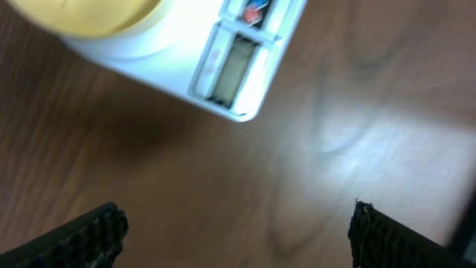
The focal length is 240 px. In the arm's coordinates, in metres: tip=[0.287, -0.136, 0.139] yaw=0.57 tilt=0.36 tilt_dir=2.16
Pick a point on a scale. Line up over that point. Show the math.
Scale: at (205, 56)
Where the gripper would land: (239, 153)
Offset right in the image ≈ -0.030 m
Offset up in the image ≈ 0.090 m
Image right, in the arm's axes = (cos(yaw), sin(yaw)) = (cos(0.57), sin(0.57)) = (0.842, 0.540)
Image up, in the arm's axes = (-sin(yaw), cos(yaw)) = (-0.540, 0.842)
Move = offset right * image right + offset up * image up = -0.030 * (0.842, 0.540) + 0.090 * (-0.540, 0.842) = (-0.074, 0.060) m
Goal = tip + move = (0.287, -0.136) + (-0.074, 0.060) = (0.213, -0.076) m
Length of the move = sqrt((-0.074)^2 + 0.060^2) = 0.095 m
Lined up already (within 0.02 m)? 0.095 >= 0.02, so no
